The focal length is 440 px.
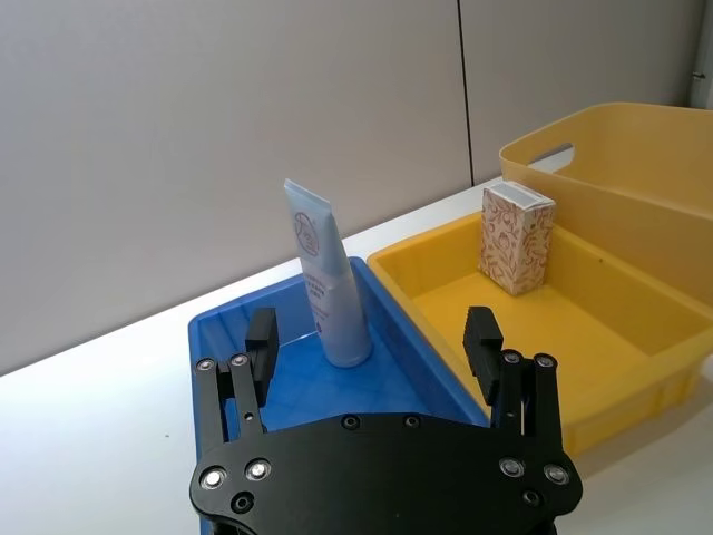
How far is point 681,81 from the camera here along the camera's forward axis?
29.97 inches

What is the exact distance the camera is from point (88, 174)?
0.444 metres

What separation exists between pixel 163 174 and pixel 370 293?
0.892 ft

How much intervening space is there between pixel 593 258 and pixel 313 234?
23.9cm

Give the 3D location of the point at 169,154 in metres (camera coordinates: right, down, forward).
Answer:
(-0.201, -0.124, 0.472)

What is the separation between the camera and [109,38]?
0.400 metres

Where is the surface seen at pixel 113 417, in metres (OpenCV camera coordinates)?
(-0.227, 0.139, 0.407)

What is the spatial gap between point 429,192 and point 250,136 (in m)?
0.282

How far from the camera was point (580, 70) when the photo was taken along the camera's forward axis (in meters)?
0.666

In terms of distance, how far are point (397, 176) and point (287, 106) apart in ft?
0.621

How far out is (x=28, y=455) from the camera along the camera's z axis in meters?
0.380

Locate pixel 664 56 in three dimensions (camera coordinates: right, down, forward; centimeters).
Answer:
(51.1, -35.1, 71.8)

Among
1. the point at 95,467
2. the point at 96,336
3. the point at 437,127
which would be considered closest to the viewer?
the point at 95,467

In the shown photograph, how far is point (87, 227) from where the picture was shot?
0.467 metres

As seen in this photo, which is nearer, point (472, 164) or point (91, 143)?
point (91, 143)

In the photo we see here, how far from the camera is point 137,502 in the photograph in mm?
332

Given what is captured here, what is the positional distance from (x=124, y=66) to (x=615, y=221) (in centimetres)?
46.0

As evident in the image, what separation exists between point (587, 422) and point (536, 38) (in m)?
0.559

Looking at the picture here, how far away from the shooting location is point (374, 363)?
395mm

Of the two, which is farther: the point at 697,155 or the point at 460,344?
the point at 697,155

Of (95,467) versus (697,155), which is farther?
(697,155)

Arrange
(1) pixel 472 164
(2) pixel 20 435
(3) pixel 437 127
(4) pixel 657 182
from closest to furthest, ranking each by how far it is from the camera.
(2) pixel 20 435, (4) pixel 657 182, (3) pixel 437 127, (1) pixel 472 164

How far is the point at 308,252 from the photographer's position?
333 mm
